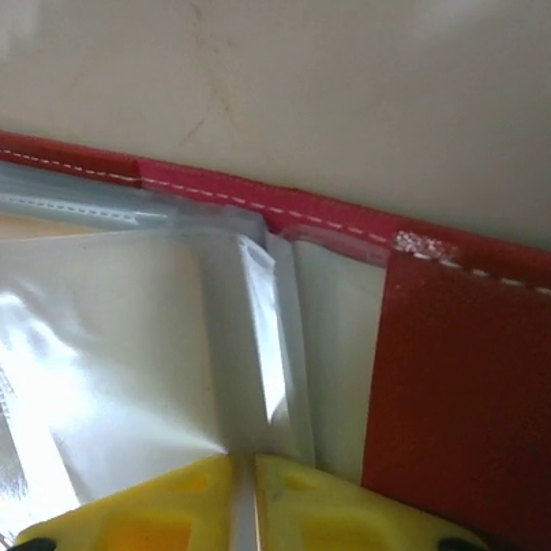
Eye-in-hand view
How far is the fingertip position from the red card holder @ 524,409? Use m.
0.051
